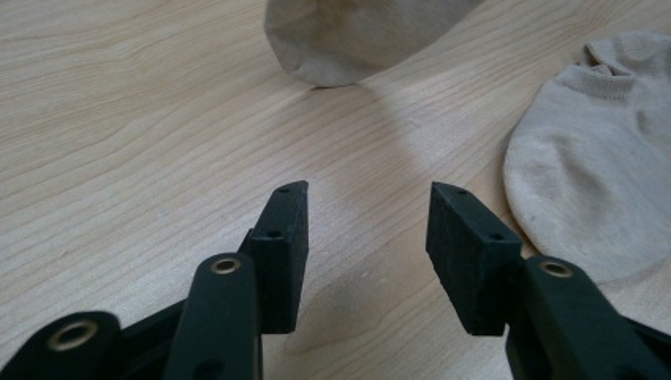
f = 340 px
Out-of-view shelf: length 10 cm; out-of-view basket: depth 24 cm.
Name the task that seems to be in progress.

picking up or sorting socks

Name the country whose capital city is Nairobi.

Nairobi is the capital city of Kenya.

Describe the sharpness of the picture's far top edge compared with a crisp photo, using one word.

soft

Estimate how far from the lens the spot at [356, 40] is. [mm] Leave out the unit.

154

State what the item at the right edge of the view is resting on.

a light wood-grain surface

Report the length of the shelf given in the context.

10 cm

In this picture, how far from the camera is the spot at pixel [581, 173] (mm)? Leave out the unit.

155

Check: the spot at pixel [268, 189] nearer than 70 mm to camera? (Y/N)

N

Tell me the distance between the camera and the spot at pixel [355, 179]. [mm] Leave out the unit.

160

